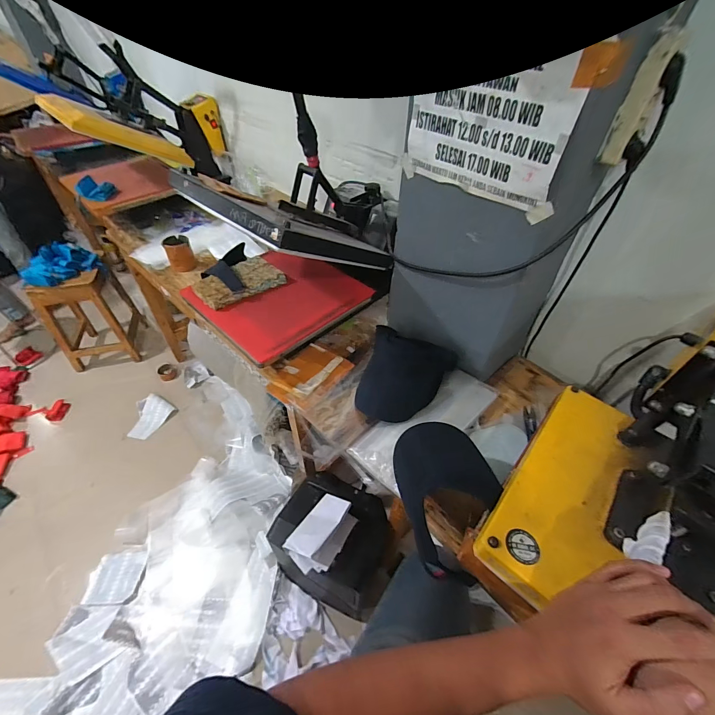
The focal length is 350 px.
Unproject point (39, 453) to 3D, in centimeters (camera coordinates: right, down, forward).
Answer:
(-134.0, 40.4, 147.4)

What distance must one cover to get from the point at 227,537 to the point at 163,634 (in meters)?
0.306

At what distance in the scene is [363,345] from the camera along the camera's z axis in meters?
0.976

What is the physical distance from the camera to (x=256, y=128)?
1347 mm

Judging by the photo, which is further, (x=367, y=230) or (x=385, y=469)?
(x=367, y=230)

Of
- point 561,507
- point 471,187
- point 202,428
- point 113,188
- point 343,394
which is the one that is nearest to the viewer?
point 561,507

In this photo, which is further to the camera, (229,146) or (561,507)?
(229,146)

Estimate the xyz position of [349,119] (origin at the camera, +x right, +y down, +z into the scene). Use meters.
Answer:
(-0.022, -0.693, 1.021)

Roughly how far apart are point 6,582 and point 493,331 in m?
1.862

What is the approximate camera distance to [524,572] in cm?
43.5

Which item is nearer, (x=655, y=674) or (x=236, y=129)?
(x=655, y=674)

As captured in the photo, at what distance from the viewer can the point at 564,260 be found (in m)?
0.807

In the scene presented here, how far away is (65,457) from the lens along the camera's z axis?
147.6 cm

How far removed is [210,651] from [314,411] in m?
0.902

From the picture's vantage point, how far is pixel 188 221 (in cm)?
144.5

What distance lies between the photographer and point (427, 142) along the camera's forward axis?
25.94 inches

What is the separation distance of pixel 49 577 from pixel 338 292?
4.807ft

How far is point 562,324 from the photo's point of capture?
89.8cm

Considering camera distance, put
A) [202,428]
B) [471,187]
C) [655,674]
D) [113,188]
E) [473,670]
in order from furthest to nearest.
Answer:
[202,428] > [113,188] > [471,187] > [473,670] > [655,674]

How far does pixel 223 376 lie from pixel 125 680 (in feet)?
3.390

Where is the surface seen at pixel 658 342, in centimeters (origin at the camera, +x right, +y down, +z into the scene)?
(61.2, -3.2, 71.3)

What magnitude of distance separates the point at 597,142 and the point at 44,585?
2018 millimetres

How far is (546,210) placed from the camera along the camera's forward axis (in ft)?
1.828
